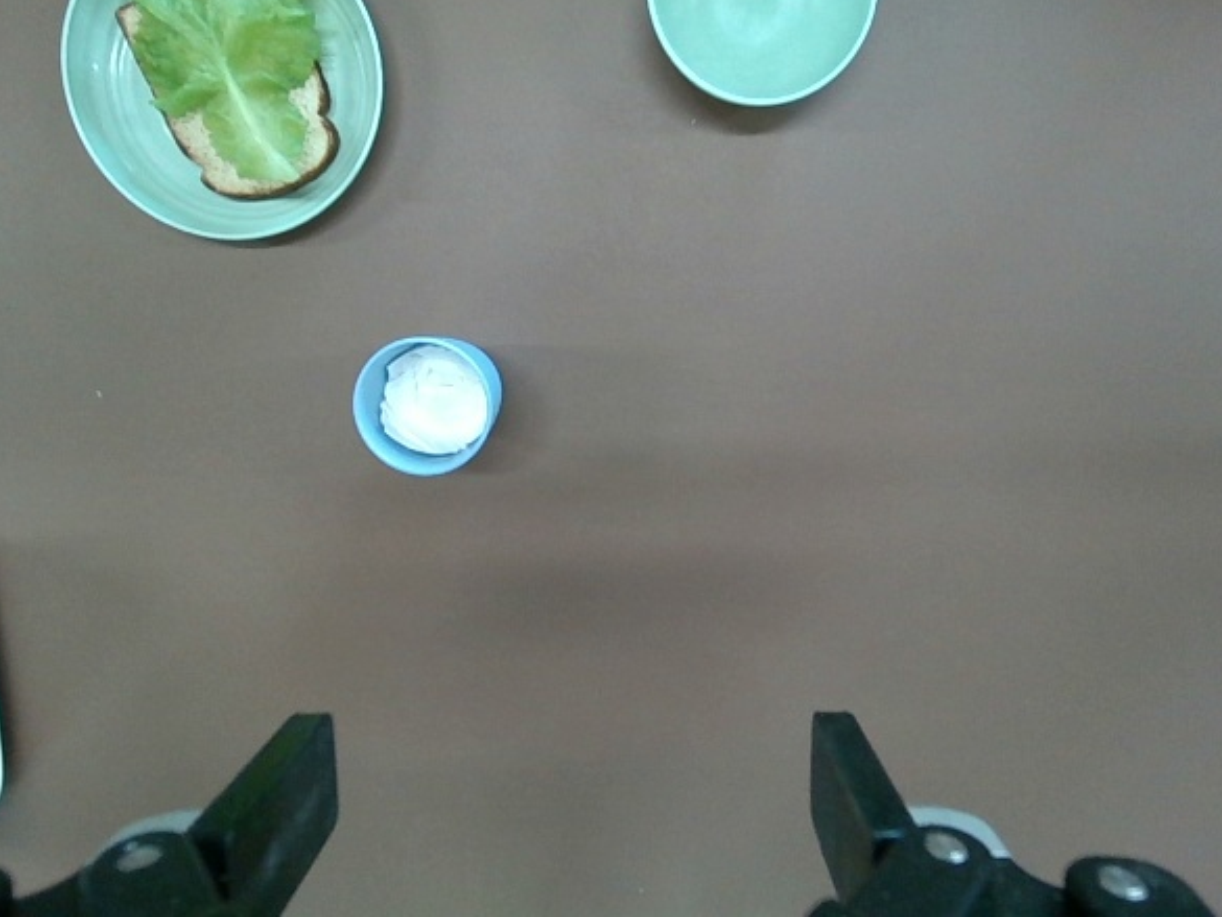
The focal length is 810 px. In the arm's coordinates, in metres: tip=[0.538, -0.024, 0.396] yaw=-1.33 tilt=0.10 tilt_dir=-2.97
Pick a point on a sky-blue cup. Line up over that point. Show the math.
Sky-blue cup: pixel (366, 395)
Going straight down, the gripper lands at: (616, 403)
Offset right in the picture ≈ -0.142 m
Offset up in the picture ≈ 0.021 m
Picture right, in the arm's axes = (cos(yaw), sin(yaw)) = (cos(-1.33), sin(-1.33)) = (0.238, -0.971)
Picture up, in the arm's axes = (-sin(yaw), cos(yaw)) = (0.971, 0.238)
Move = offset right × picture right + offset up × picture up = -0.142 × (0.238, -0.971) + 0.021 × (0.971, 0.238) = (-0.013, 0.143) m
New position = tip + move = (0.538, -0.024) + (-0.013, 0.143) = (0.525, 0.119) m
Length of the move = √((-0.013)² + 0.143²) = 0.144 m
Lined up already (within 0.02 m)? 0.144 ≥ 0.02, so no
